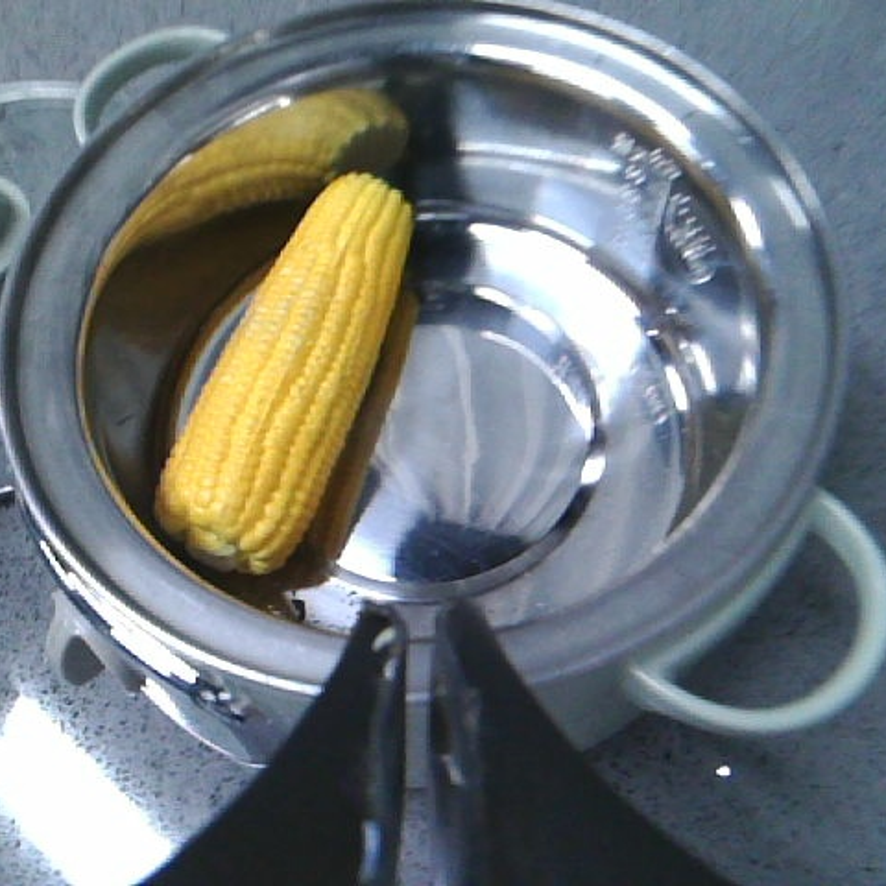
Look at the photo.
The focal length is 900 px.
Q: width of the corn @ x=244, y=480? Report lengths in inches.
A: It's about 1.9 in across.
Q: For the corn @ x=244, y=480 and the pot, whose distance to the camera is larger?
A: The more distant is the pot.
